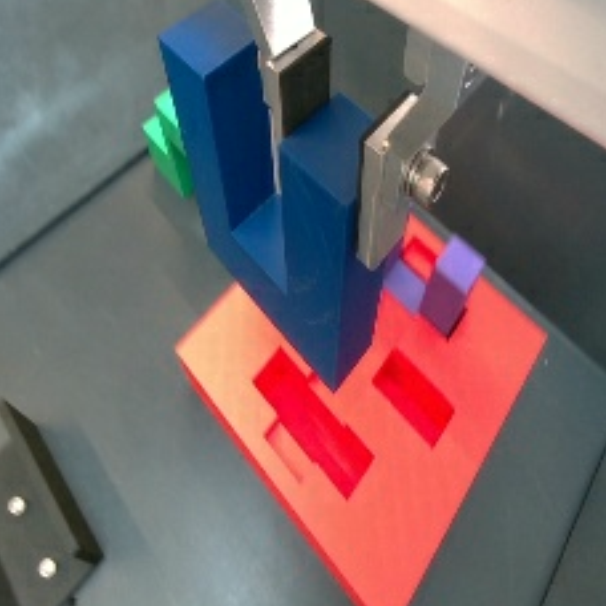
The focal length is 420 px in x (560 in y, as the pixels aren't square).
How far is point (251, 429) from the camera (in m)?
0.325
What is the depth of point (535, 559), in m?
0.342
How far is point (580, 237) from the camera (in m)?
0.369
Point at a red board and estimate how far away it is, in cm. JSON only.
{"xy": [376, 471], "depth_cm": 31.5}
